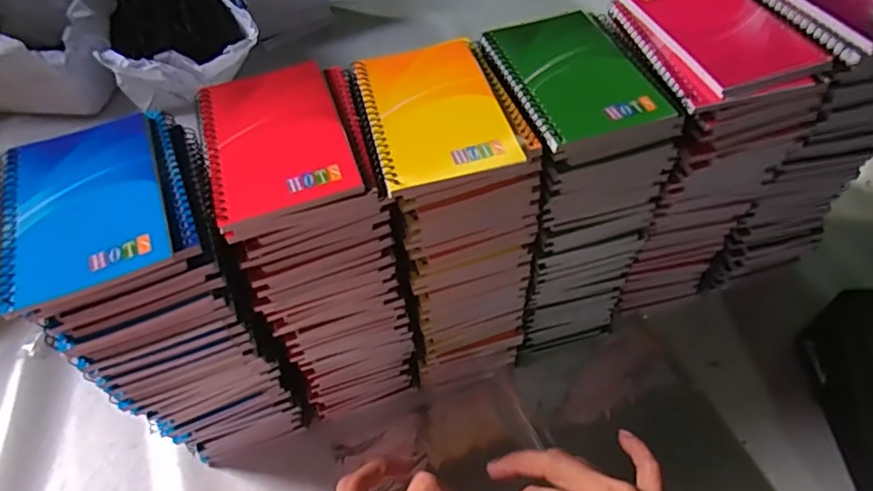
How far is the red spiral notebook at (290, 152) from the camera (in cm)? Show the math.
Edges: (252, 76), (297, 223)
Real span ≈ 9.5 cm
Apparent span = √((297 − 252)² + (223 − 76)²) = 154 px
Focal length ≈ 550 px
Distance = focal length × real span ÷ apparent span = 550 × 9.5 ÷ 154 = 33.9 cm
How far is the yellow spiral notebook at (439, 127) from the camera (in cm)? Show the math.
Edges: (419, 48), (459, 183)
Real span ≈ 9.0 cm
Apparent span = √((459 − 419)² + (183 − 48)²) = 141 px
Distance = focal length × real span ÷ apparent span = 550 × 9.0 ÷ 141 = 35.1 cm
